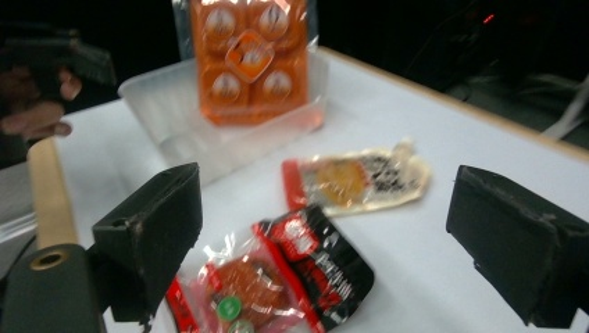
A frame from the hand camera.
Which direction should the packet seen at [367, 181] be nudged, left or right, to bring it sideways toward the orange blister pack seen at [247, 31] in the picture? Return JSON. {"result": "left"}
For an arm entering from the left edge of the camera's view, which of the packet seen at [367, 181] or the orange blister pack seen at [247, 31] is first in line? Return JSON. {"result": "the orange blister pack"}
